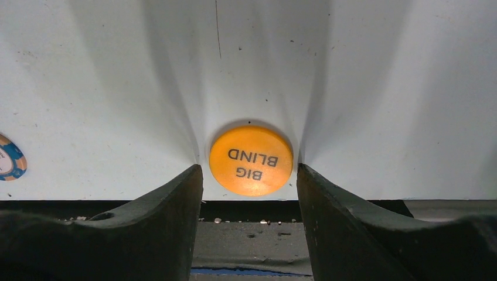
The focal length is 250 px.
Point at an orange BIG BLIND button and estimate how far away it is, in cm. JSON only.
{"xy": [251, 159], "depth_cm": 13.8}
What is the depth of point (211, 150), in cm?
14.0
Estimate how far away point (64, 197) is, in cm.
17.3
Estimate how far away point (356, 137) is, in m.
0.14
